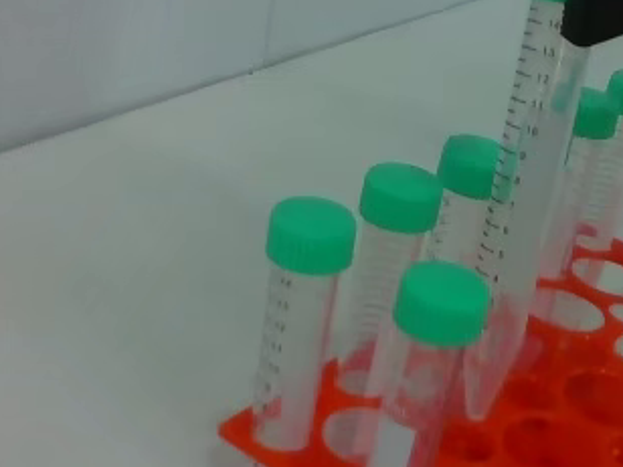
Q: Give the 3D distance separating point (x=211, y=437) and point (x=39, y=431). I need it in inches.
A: 2.1 inches
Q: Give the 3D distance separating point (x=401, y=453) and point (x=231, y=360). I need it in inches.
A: 6.3 inches
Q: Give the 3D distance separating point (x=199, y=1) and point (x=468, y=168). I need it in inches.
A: 12.2 inches
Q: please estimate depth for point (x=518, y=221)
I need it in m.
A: 0.325 metres
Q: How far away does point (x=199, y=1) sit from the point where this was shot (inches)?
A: 24.5 inches
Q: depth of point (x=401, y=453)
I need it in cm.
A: 28.8 centimetres
